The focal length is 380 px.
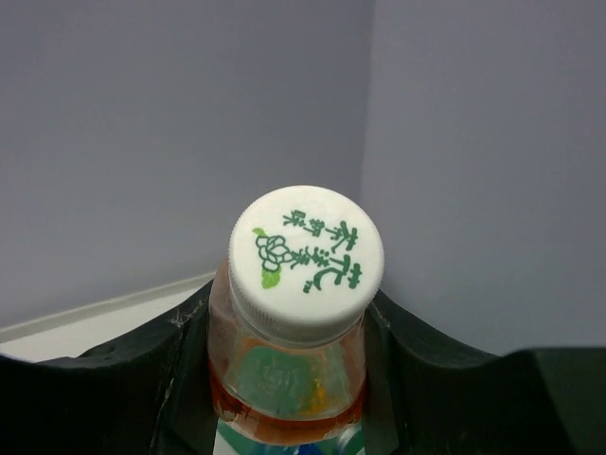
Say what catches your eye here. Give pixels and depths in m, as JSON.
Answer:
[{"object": "white cap", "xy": [306, 248], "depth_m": 0.078}]

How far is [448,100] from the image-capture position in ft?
1.623

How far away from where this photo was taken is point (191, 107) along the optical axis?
57.7 centimetres

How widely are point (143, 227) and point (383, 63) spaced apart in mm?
509

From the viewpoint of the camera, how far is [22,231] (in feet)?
2.019

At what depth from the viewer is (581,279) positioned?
364 millimetres

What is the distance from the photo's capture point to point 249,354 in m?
0.089

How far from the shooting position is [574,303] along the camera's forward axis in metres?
0.380

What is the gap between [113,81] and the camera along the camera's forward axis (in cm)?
51.8

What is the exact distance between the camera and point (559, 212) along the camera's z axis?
37.0 cm

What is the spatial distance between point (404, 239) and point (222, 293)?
0.656 meters

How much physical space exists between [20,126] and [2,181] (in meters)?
0.100

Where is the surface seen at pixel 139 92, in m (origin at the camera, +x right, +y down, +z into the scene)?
(-0.239, -0.200, 0.538)

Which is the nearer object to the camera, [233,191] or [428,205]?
[428,205]

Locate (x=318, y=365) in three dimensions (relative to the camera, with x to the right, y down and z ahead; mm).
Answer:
(3, 31, 87)

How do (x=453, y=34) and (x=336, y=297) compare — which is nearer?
(x=336, y=297)

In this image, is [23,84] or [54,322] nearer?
[23,84]

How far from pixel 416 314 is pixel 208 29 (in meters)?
0.623
